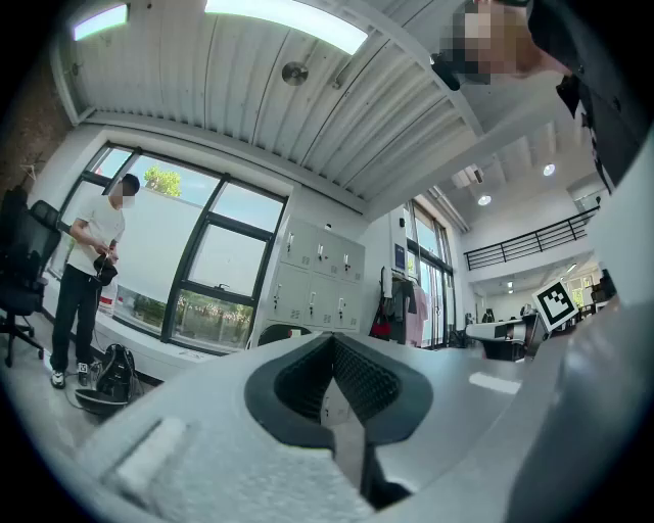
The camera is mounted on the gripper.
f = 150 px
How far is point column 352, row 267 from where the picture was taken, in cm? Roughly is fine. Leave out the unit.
155
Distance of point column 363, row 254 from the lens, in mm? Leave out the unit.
1677
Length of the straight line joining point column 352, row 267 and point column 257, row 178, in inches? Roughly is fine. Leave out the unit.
68
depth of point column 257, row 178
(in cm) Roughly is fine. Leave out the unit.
186
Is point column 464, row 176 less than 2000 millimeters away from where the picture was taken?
Nope.
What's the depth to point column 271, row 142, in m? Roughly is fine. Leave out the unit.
1.65
